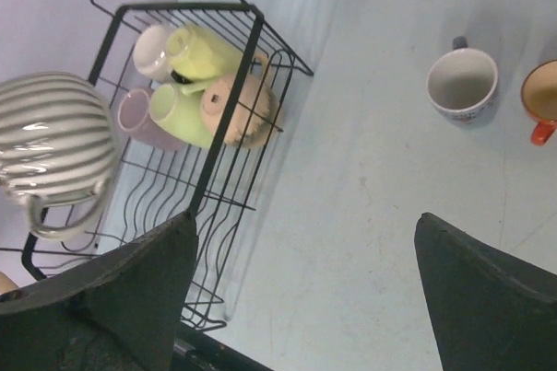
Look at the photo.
Suppose someone rolled the green cup located at (174, 107) directly at the white cup located at (462, 81). Would it head toward the left or right of the photo? Return JSON.
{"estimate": "right"}

Sweeping across the image from its left edge, which of the green cup located at (174, 107) or the white cup located at (462, 81) would the gripper draw level with first? Return JSON.
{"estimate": "the green cup"}

